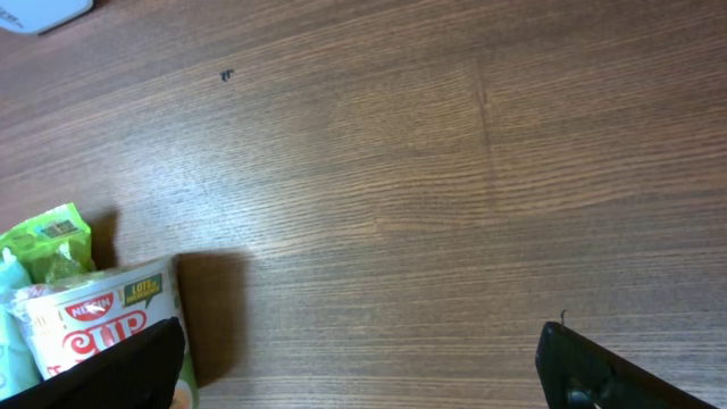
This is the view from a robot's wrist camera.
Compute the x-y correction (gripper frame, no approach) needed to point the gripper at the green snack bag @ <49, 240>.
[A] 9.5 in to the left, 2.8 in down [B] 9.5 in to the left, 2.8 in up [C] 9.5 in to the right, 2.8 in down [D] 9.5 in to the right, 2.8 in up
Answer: [A]
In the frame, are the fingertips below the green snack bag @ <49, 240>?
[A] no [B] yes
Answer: [B]
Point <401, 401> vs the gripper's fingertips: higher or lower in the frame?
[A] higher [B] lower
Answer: [B]
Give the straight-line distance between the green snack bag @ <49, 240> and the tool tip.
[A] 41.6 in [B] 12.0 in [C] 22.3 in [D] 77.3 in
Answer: [B]
